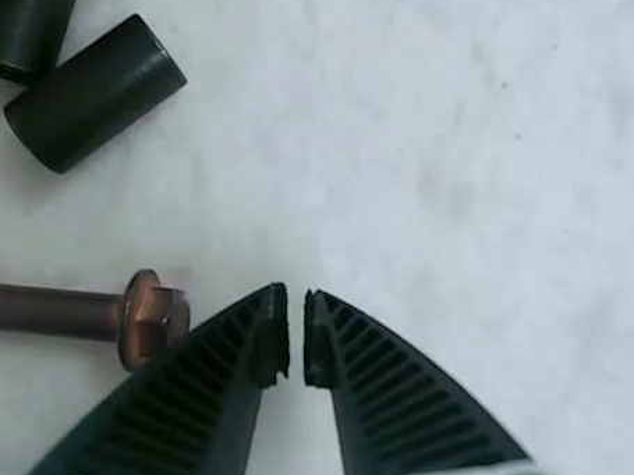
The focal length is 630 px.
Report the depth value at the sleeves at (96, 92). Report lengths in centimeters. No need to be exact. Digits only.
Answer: 13
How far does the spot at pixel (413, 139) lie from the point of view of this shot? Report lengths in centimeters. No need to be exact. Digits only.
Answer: 14
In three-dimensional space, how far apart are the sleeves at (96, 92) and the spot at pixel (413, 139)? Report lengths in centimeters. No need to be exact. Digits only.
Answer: 7
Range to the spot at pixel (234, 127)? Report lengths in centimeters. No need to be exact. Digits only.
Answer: 14
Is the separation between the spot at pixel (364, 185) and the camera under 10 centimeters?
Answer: nope
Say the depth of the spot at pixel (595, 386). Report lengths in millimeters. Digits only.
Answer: 138
